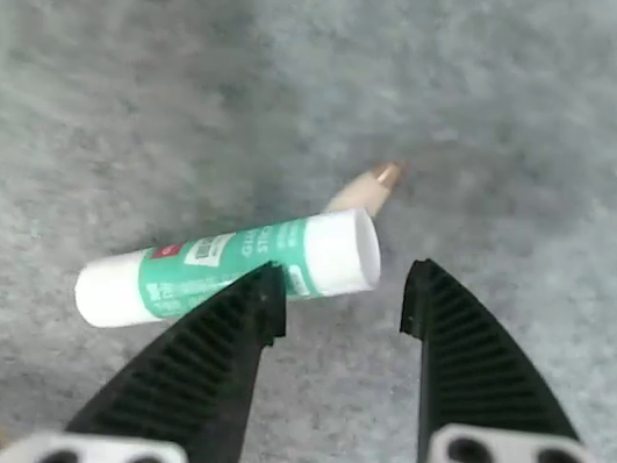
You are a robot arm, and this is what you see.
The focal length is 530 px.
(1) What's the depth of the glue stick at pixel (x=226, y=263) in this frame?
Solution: 13.2 cm
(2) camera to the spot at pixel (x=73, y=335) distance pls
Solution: 17.3 cm
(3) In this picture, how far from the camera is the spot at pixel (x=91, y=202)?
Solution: 14.2 cm
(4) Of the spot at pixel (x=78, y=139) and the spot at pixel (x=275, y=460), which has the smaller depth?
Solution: the spot at pixel (x=78, y=139)
